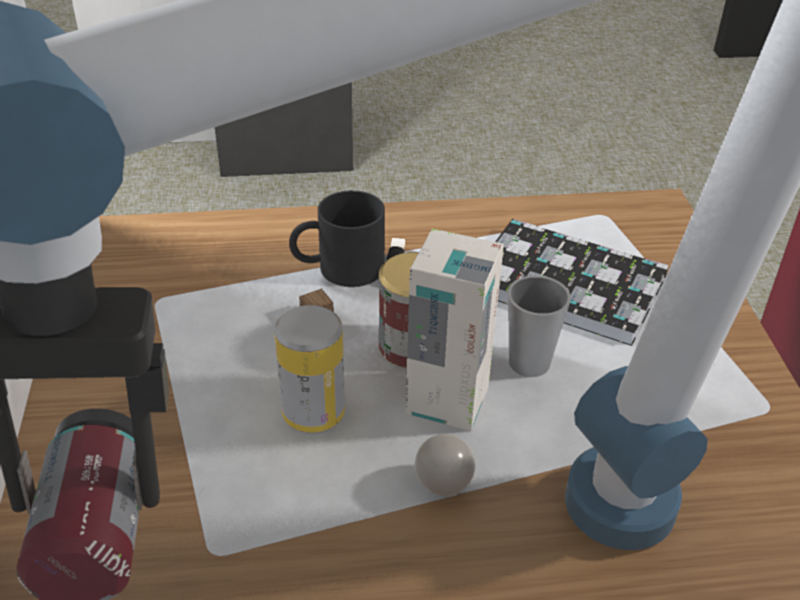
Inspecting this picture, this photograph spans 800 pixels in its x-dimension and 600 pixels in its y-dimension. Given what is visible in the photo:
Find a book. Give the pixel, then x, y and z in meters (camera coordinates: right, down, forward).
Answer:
[589,276], at (0.228, -0.028, 1.153)

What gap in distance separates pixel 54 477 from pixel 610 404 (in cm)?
46.5

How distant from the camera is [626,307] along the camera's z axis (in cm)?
111.0

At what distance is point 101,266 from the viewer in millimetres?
1185

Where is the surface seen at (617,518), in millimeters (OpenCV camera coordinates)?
(196, 196, 863)

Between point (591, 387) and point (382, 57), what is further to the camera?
point (591, 387)

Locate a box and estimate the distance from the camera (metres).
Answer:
(451,327), 0.906 metres

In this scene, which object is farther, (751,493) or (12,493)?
(751,493)

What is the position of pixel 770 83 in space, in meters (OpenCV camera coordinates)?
(0.249, -0.146, 0.645)

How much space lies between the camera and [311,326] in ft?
3.027

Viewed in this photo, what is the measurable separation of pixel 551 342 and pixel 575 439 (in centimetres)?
10.5

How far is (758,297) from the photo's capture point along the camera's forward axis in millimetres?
2614

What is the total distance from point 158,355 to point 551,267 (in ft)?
2.350

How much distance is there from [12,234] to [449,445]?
0.543 m

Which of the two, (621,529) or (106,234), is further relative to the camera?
(106,234)

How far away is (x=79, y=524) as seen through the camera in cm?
54.5

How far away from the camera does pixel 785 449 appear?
0.975m

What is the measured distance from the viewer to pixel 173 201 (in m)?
2.918

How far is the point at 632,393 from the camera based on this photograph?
0.805m
